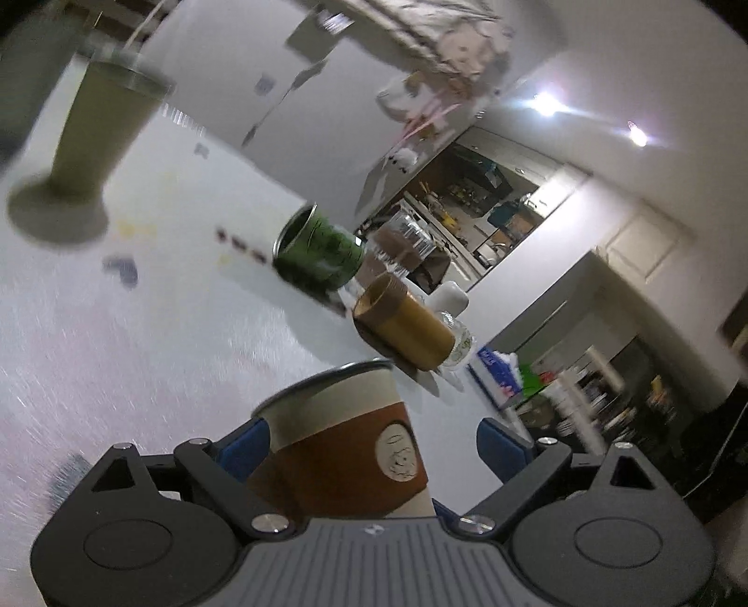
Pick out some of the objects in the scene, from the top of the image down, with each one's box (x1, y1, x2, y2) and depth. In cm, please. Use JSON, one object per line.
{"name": "white cabinet", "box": [457, 127, 561, 186], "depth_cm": 219.3}
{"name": "white cabinet", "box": [526, 164, 588, 218], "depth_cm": 197.9}
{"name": "green cup", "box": [273, 204, 365, 290], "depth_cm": 35.6}
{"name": "clear glass jar", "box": [366, 210, 435, 278], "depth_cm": 43.3}
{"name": "brown cup", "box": [353, 274, 455, 371], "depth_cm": 38.7}
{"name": "white bottle", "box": [424, 281, 469, 318], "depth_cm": 56.8}
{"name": "clear glass jar", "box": [435, 311, 476, 369], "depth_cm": 50.2}
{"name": "brown and white cup", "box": [247, 359, 434, 519], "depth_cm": 13.6}

